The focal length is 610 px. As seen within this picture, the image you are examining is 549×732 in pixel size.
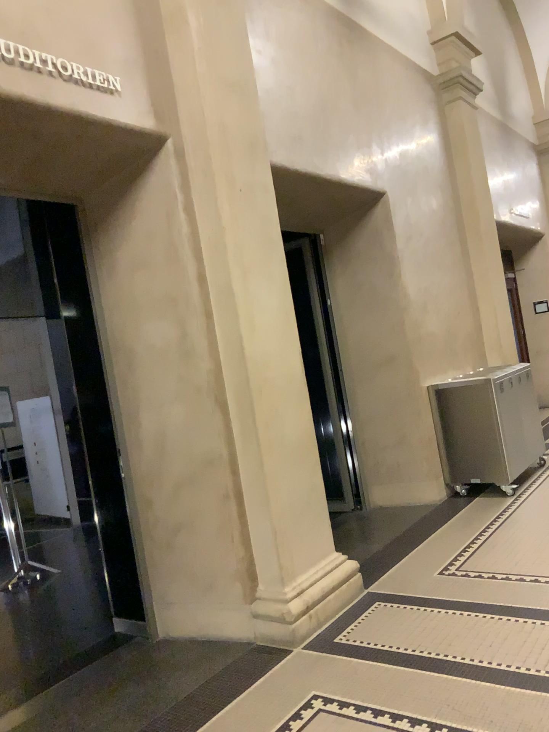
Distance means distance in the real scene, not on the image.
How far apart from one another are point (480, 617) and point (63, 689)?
2085mm

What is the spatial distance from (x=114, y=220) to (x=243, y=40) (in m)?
1.32

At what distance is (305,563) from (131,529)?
3.34 ft

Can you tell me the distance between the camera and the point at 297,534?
3.41 m

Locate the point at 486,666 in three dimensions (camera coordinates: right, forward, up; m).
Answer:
(0.90, 2.57, -1.30)

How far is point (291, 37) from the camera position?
4.44 m

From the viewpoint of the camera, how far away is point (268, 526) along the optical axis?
10.6 ft

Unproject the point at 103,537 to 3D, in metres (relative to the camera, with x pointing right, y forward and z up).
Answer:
(-1.03, 3.70, -1.09)

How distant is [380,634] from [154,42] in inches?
127

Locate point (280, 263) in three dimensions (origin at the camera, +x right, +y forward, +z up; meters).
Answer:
(0.04, 3.60, 0.56)

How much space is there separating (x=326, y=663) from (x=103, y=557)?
1555 millimetres

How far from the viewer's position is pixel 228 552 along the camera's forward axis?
10.8 feet

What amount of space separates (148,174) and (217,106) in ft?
1.78

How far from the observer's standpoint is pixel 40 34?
2.67m

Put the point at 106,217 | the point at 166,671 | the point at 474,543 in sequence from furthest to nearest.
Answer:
the point at 474,543
the point at 106,217
the point at 166,671

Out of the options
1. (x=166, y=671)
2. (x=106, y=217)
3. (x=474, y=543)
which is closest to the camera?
(x=166, y=671)

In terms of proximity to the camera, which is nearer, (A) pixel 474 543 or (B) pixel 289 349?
(B) pixel 289 349

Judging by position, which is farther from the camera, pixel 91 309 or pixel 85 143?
pixel 91 309

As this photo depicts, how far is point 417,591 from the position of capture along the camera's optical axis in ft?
11.2

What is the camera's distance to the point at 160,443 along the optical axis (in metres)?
3.41

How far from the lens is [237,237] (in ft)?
11.0

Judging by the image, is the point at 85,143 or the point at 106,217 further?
the point at 106,217

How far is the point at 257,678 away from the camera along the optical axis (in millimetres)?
2793
